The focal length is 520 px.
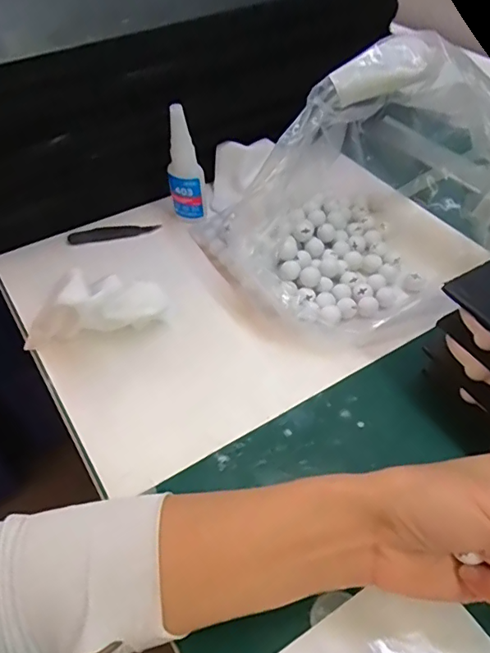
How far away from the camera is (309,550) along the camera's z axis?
24.4cm

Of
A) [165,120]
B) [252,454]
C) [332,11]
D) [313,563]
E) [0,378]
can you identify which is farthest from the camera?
[0,378]

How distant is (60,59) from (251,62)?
0.185m

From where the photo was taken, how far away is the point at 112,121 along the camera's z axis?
1.511ft

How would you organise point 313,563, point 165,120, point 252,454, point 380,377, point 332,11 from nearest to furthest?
point 313,563
point 252,454
point 380,377
point 165,120
point 332,11

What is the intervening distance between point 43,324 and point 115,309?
0.176ft

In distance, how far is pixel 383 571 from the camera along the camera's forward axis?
239 millimetres

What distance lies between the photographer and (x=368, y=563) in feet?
0.787

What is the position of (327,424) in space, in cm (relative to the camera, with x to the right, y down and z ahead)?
(5.7, 6.8, 35.8)

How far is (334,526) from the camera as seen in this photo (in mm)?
241

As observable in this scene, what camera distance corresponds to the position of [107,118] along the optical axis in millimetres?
457

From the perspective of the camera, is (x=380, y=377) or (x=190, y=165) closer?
(x=380, y=377)

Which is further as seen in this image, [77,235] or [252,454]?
[77,235]

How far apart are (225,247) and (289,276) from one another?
0.067 metres

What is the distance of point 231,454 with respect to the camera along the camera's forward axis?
343mm

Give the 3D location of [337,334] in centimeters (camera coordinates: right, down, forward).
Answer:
(7.4, 0.6, 41.4)

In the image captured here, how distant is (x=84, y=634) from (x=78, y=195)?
372 mm

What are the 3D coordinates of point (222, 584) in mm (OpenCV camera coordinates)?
(-11, 125, 247)

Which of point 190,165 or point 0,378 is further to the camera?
point 0,378

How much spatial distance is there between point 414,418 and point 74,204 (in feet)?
1.171

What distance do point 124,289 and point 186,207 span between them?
135mm

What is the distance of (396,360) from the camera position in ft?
1.296

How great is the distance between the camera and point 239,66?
19.86 inches
